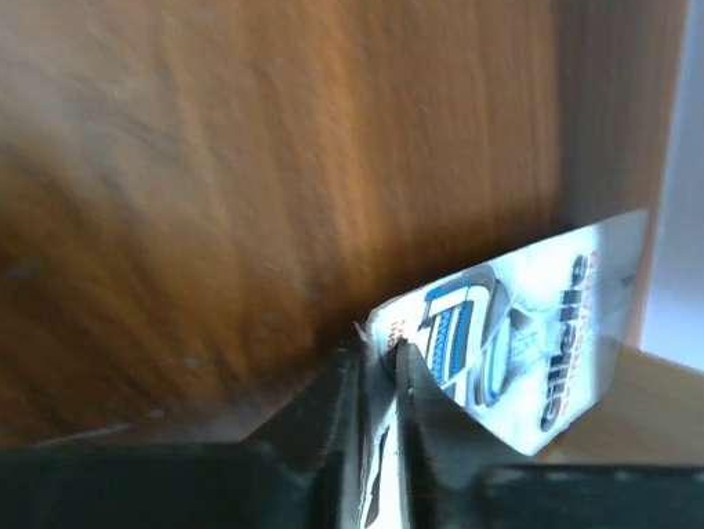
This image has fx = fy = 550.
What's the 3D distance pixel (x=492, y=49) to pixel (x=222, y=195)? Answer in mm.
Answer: 105mm
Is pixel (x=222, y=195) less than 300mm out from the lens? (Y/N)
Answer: Y
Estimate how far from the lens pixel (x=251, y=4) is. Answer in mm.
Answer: 108mm
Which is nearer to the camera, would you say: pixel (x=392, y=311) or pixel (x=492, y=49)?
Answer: pixel (x=392, y=311)
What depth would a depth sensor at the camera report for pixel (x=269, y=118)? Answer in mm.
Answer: 118mm
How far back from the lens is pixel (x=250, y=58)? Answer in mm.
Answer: 111mm
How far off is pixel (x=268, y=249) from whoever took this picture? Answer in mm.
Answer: 127mm
